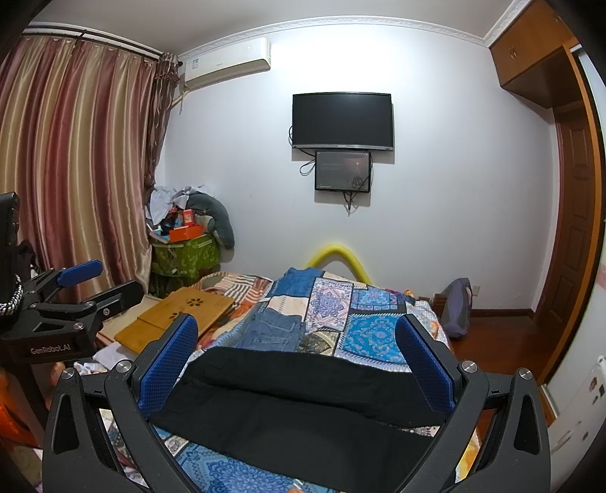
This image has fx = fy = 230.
Find the depth of the point at (x=267, y=106).
1.60 metres
distance from camera to the point at (x=444, y=236)?
1.52 metres
the depth at the point at (x=398, y=233)?
1.62 metres
